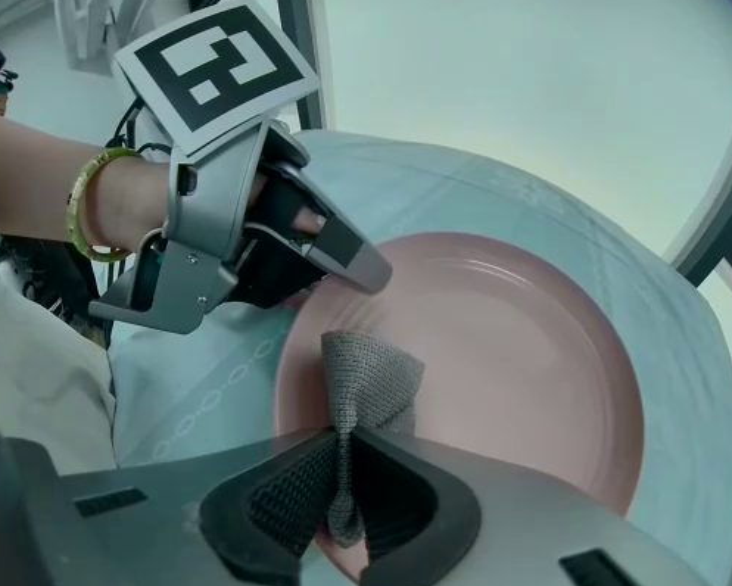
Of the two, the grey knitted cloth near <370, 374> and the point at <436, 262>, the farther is the point at <436, 262>.
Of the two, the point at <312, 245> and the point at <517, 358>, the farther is the point at <517, 358>.
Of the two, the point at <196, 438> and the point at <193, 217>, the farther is the point at <196, 438>.
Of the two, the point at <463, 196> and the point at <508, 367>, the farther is the point at <463, 196>.
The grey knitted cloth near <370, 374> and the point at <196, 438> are 5.4 in apart.
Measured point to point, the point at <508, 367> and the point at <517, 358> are 0.4 in apart.
